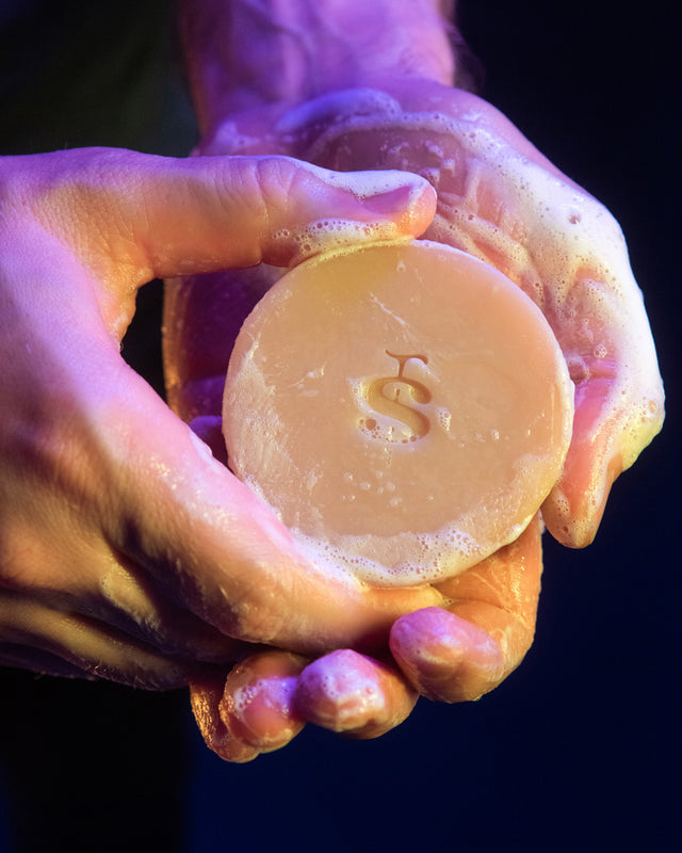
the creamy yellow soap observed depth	26.0 centimeters.
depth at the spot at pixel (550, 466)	25.7 centimeters.
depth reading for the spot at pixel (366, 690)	23.1 centimeters.
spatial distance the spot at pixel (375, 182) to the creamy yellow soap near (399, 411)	5.2 centimeters.
